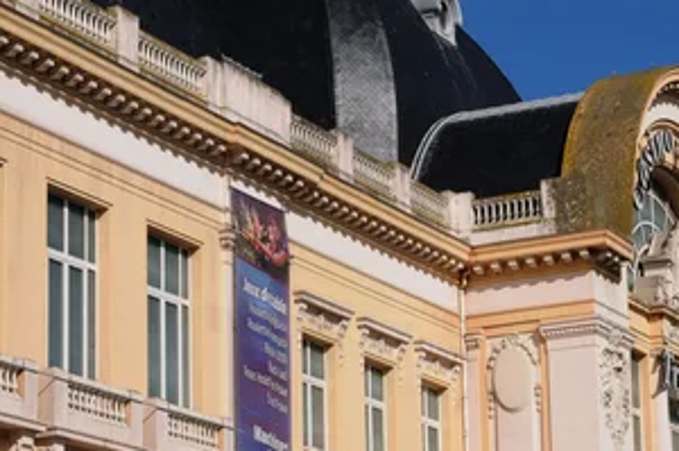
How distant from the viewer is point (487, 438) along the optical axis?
38.3m

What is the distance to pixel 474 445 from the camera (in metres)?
38.4

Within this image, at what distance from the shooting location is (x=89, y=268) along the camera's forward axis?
96.7 feet

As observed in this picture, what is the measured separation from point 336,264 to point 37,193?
814 cm

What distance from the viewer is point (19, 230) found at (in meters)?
27.7

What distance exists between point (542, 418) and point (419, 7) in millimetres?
10560

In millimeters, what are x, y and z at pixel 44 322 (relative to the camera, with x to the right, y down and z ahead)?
(-3765, 1244, 27881)

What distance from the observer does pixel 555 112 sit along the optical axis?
4100 centimetres

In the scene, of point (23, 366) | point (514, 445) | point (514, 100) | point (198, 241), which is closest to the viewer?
point (23, 366)

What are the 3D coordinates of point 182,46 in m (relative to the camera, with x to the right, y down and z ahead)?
(-2.57, -2.93, 35.86)

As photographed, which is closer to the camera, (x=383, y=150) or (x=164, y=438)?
(x=164, y=438)

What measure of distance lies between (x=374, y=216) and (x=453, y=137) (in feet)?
20.3

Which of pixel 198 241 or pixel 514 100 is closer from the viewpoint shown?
pixel 198 241

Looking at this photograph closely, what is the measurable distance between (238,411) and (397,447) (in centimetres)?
569

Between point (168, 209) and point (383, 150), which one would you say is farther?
point (383, 150)

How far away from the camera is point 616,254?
3823 cm

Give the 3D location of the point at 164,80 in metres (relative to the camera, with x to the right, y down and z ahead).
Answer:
(-2.48, -2.05, 30.97)

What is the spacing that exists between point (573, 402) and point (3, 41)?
14.2 m

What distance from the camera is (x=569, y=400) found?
124 ft

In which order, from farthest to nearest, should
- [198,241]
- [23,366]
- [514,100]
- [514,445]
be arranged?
1. [514,100]
2. [514,445]
3. [198,241]
4. [23,366]

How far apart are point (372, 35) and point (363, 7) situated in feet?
2.35

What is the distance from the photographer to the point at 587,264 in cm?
3819

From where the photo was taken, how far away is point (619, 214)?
38.5 meters
